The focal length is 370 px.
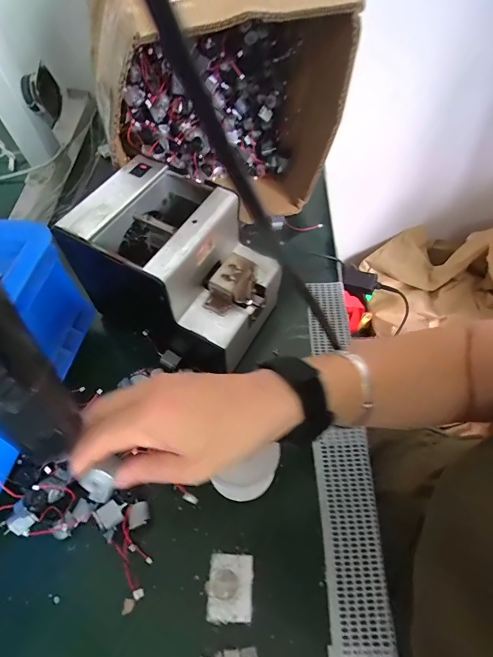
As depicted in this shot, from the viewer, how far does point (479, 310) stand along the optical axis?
899 millimetres

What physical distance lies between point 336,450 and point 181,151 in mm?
458

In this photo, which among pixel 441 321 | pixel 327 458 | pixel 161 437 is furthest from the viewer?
pixel 441 321

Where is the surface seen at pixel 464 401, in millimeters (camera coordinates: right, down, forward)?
(169, 56, 285)

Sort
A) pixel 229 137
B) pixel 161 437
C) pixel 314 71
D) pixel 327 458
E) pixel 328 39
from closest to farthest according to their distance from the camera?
1. pixel 161 437
2. pixel 327 458
3. pixel 328 39
4. pixel 314 71
5. pixel 229 137

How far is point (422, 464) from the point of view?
404 millimetres

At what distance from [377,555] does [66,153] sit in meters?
0.69

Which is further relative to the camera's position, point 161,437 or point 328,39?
point 328,39

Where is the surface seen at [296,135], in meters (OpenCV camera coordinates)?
(0.077, -0.297, 0.566)

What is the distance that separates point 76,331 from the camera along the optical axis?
15.30 inches

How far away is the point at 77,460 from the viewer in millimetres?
214

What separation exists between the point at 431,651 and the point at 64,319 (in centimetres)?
39.0

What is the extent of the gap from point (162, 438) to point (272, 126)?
0.52 m

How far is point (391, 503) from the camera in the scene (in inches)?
16.07

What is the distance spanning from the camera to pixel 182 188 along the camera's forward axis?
379mm

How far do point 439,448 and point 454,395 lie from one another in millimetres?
142

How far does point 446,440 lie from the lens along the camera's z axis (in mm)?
394

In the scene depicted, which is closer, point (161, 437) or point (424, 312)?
point (161, 437)

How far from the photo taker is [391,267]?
37.38 inches

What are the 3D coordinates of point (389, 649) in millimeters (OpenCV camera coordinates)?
(111, 249, 286)

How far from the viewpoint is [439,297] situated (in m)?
0.93

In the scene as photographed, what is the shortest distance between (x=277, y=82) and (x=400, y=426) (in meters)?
0.49

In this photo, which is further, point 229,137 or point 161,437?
point 229,137
